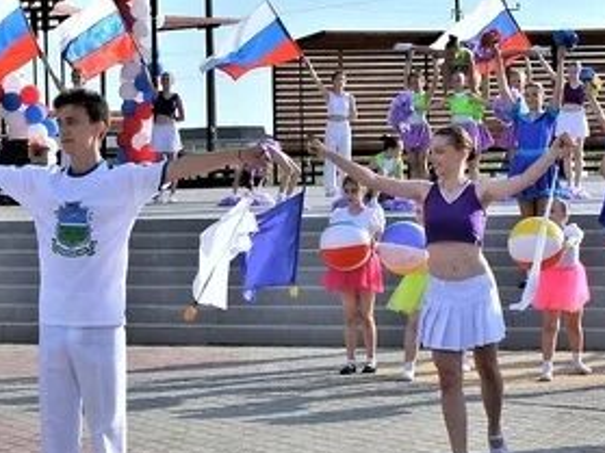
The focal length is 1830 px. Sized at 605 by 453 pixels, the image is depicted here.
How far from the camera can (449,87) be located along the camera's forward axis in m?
23.7

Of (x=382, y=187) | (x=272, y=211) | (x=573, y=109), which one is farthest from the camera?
(x=573, y=109)

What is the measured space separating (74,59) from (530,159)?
843cm

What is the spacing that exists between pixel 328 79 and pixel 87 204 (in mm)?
27909

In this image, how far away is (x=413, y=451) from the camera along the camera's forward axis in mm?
11569

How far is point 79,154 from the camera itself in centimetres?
849

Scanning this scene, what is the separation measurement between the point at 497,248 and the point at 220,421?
7.79 meters

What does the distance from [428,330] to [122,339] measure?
2.45m

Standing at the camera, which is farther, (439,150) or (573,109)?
(573,109)

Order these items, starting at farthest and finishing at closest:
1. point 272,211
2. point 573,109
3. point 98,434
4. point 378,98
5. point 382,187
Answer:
point 378,98
point 573,109
point 272,211
point 382,187
point 98,434

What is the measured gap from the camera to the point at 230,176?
36656 millimetres

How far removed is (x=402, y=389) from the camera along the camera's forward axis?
14733 mm

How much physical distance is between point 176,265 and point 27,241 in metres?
2.49

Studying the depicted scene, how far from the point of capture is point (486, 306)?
10.5 metres

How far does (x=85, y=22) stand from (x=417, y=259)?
13.0 m

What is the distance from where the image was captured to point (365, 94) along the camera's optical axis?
3629cm

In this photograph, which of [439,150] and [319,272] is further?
[319,272]

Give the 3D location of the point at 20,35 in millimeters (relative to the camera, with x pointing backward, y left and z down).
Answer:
(-23257, 3549, -2404)

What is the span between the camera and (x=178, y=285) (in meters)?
20.9

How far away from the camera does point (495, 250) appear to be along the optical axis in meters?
20.4

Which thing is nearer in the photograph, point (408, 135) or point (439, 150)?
point (439, 150)

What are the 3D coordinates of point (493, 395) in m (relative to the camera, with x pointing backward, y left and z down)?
(-10.84, -1.13, 1.01)

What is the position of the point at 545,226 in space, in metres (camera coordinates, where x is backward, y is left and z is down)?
(-13.19, -1.76, 0.00)
